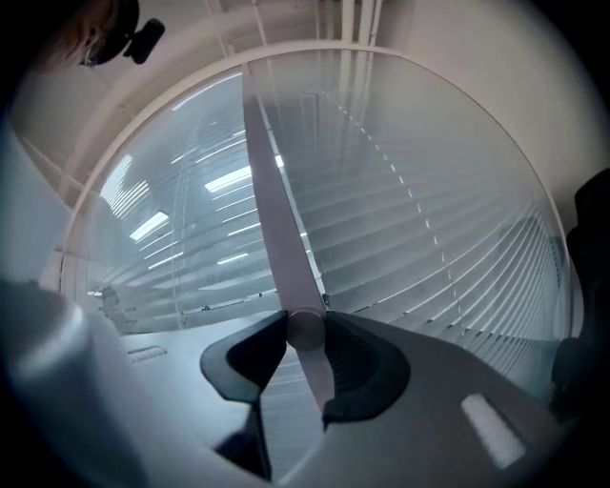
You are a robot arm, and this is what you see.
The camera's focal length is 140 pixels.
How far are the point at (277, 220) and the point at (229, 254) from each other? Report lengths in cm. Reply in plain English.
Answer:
Straight-line distance, the point at (277, 220) to the point at (229, 254): 9.1 centimeters.
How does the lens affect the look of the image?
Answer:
Fisheye distortion with dark corners
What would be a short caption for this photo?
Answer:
Gripper in front of slatted window blinds
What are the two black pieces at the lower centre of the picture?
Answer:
They are the fingers of the gripper.
